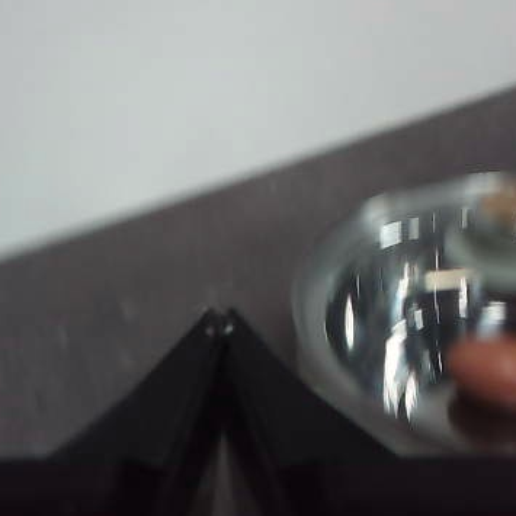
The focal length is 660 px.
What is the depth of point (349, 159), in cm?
86.2
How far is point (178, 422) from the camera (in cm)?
8.7
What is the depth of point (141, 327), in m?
0.628
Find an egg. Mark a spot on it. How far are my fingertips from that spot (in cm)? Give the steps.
Where the fingertips would meet: at (219, 331), depth ≈ 13.3 cm
Egg: at (505, 372), depth ≈ 41.1 cm
Forward = object depth − fingertip depth = 41.1 − 13.3 = 27.8 cm
Right of the fingertips ≈ 17.7 cm
Down from the fingertips ≈ 8.1 cm
Total distance = √(forward² + right² + down²) = √(27.8² + 17.7² + 8.1²) = 33.9 cm
